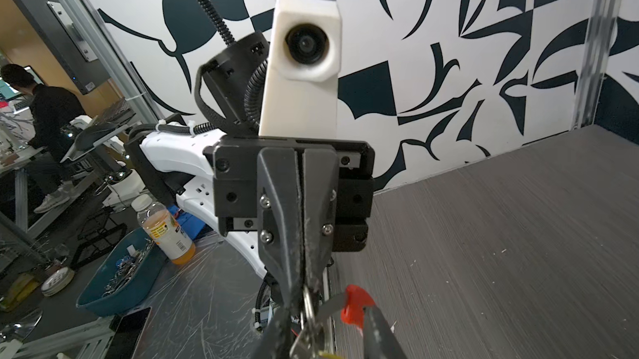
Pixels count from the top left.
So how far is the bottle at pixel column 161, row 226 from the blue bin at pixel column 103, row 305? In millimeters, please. 192 millimeters
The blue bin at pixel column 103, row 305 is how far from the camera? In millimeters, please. 627 millimeters
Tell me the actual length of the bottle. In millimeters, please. 201 millimeters
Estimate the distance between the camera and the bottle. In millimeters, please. 685 millimeters
